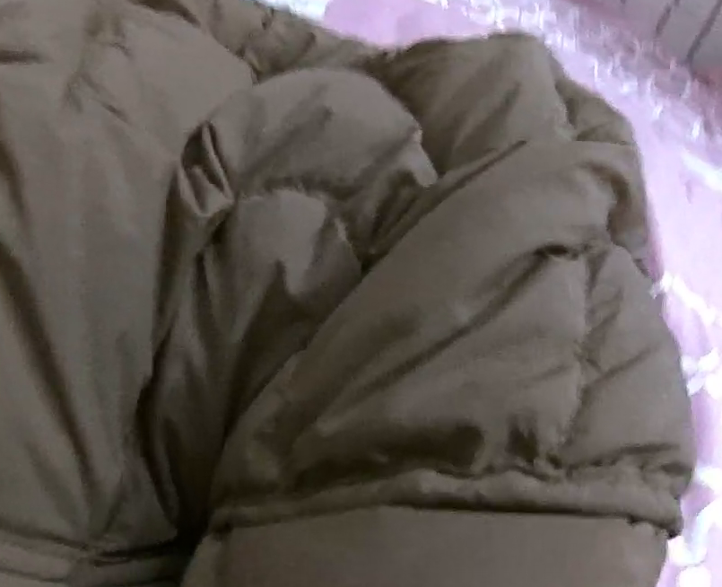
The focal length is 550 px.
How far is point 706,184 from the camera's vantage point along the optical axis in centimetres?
44.4

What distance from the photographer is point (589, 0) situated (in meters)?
0.637

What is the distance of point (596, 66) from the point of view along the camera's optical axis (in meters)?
0.517

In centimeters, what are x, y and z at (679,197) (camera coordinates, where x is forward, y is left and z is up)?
(39.5, -26.1, 9.1)

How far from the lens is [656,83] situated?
1.847 ft

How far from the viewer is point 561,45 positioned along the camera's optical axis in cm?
51.1

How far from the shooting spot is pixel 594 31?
581mm

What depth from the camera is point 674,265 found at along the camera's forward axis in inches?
12.68

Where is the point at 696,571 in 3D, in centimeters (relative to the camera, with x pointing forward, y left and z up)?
(19.1, -15.8, -11.0)

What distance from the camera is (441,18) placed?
436mm

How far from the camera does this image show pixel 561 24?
0.551 meters
